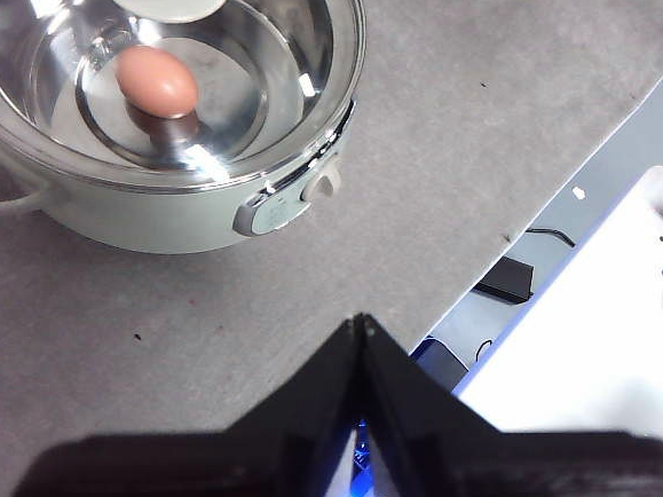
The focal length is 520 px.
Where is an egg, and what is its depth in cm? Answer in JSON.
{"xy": [157, 83], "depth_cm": 33.3}
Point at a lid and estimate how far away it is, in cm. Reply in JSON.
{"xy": [263, 25], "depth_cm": 40.6}
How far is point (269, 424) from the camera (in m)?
0.080
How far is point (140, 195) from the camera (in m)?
0.275
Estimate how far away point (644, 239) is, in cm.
50.9
